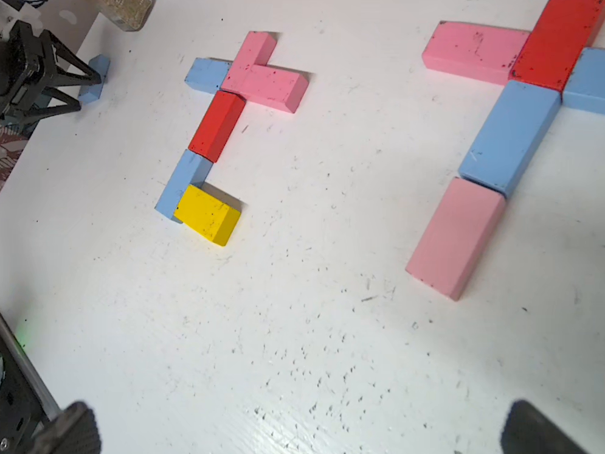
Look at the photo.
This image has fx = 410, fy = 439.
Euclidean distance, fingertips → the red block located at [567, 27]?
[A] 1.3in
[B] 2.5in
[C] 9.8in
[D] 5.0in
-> [C]
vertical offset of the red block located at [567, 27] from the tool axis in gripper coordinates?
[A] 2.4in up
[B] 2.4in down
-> [A]
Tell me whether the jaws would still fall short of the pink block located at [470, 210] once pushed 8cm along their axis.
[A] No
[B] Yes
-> [B]
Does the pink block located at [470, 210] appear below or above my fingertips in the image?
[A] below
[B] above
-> [B]
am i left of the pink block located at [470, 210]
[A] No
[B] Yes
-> [B]
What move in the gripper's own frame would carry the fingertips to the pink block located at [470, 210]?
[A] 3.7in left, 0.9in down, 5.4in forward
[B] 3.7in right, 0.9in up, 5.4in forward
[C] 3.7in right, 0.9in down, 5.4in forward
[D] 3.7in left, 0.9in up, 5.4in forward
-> [C]
